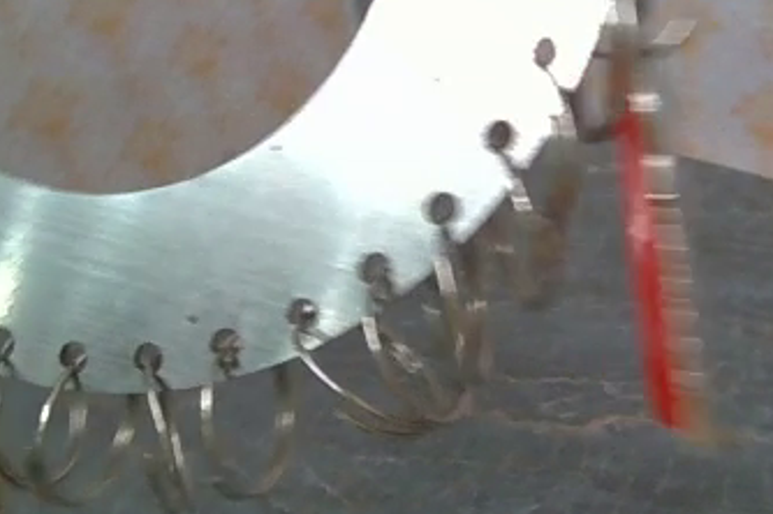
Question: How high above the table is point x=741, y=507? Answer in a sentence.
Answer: Its height is 0.0 cm.

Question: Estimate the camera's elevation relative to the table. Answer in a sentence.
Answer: It's 32.8 cm up.

